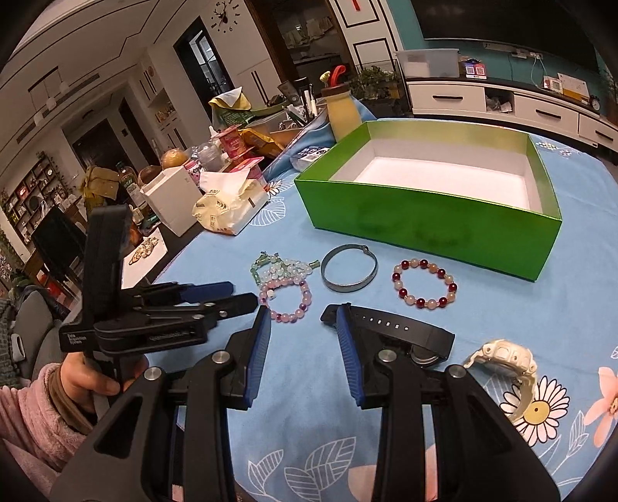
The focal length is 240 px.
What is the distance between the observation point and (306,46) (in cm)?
295.1

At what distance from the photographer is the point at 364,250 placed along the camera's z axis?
251mm

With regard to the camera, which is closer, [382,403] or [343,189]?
[382,403]

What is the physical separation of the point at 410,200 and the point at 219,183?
327 millimetres

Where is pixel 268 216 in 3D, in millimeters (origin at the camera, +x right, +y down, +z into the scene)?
(-59, -55, 370)

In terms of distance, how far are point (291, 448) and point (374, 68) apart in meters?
2.209

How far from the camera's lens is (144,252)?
467 millimetres

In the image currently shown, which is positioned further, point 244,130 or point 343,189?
point 244,130

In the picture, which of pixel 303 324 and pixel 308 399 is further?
pixel 303 324

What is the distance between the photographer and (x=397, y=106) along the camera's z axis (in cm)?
154.8

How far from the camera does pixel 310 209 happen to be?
0.287 meters

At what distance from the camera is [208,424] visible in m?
0.047

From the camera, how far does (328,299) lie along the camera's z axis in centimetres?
22.5

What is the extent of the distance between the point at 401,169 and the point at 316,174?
5.95 inches

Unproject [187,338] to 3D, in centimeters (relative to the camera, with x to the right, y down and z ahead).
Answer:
(-7.9, 5.8, 13.7)

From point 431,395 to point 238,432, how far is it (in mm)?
170

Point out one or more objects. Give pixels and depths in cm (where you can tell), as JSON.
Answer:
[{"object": "yellow jar", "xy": [341, 107], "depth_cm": 42.7}, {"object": "green bead bracelet", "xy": [278, 266]}, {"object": "open green box", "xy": [425, 216], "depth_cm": 18.9}, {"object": "red-and-cream bead bracelet", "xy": [425, 286]}, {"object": "black watch", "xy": [402, 327], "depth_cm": 15.0}, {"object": "metal bangle", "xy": [350, 272]}]

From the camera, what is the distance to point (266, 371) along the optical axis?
0.623 feet
